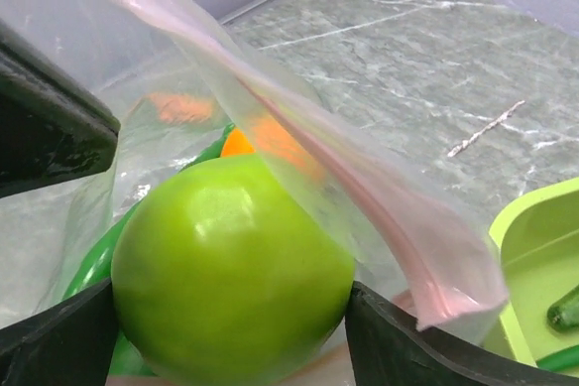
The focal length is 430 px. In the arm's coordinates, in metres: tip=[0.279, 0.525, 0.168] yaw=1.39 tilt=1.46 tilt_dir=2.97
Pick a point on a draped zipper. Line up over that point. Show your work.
Draped zipper: at (371, 203)
Where the gripper would land: (231, 290)
Gap right in the image ≈ 0.041 m
Gap up in the image ≈ -0.005 m (measured parallel to the ground, though from here the point appears above the landing spot)
Image right, in the arm's axes = (cos(yaw), sin(yaw)) = (cos(1.39), sin(1.39)) = (0.180, 0.984)
Image up, in the arm's axes = (-sin(yaw), cos(yaw)) = (-0.984, 0.180)
Move = gap right × image right + gap up × image up = 0.041 × (0.180, 0.984) + (-0.005) × (-0.984, 0.180) = (0.012, 0.039) m
Target = tip + move = (0.279, 0.525) + (0.012, 0.039) = (0.291, 0.564) m
Distance to move = √(0.012² + 0.039²) = 0.041 m
Lined up to begin with (within 0.02 m)? 0.041 ≥ 0.02, so no
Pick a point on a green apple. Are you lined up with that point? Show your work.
Green apple: at (231, 268)
Where the gripper would land: (231, 290)
Gap right in the image ≈ 0.005 m
Gap up in the image ≈ -0.013 m (measured parallel to the ground, though from here the point appears above the landing spot)
Image right, in the arm's axes = (cos(yaw), sin(yaw)) = (cos(1.39), sin(1.39)) = (0.180, 0.984)
Image up, in the arm's axes = (-sin(yaw), cos(yaw)) = (-0.984, 0.180)
Move = gap right × image right + gap up × image up = 0.005 × (0.180, 0.984) + (-0.013) × (-0.984, 0.180) = (0.014, 0.003) m
Target = tip + move = (0.279, 0.525) + (0.014, 0.003) = (0.293, 0.528) m
Distance to move = √(0.014² + 0.003²) = 0.014 m
Lined up (within 0.02 m)? 0.014 < 0.02, so yes
